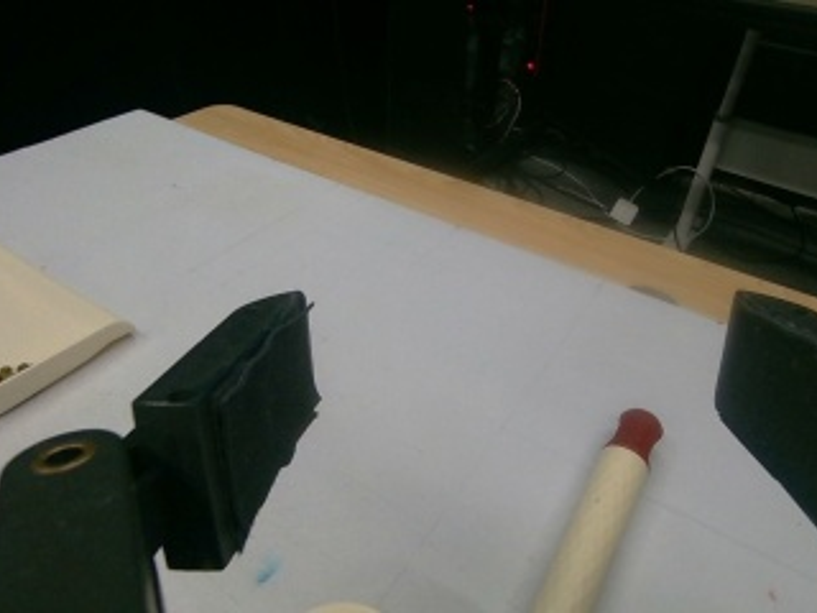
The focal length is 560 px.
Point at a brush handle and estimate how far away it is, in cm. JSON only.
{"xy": [598, 519], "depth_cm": 22.9}
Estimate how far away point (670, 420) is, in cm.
29.8
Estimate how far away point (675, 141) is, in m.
1.564
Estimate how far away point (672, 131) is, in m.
1.557
